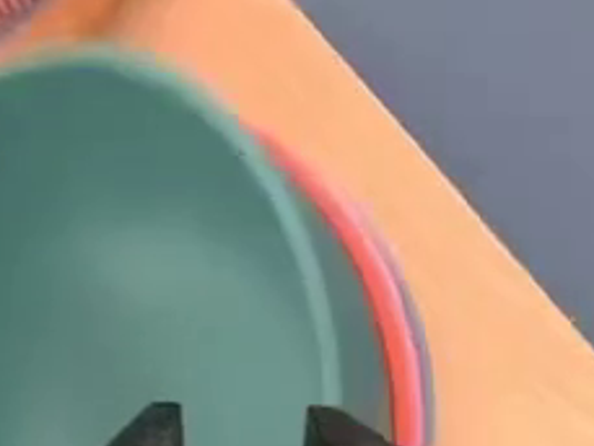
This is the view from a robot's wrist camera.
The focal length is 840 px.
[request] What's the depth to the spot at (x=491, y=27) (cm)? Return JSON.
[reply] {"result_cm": 42}
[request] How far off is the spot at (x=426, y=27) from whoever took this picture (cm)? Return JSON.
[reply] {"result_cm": 44}
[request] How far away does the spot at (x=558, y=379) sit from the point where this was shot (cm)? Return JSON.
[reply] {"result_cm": 25}
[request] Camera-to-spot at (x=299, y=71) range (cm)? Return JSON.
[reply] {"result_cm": 29}
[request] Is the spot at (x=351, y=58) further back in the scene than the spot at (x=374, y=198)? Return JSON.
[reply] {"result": true}
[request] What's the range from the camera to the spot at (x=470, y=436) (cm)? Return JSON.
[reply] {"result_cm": 26}
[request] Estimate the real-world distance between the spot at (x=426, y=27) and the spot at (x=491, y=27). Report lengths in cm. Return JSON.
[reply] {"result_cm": 3}
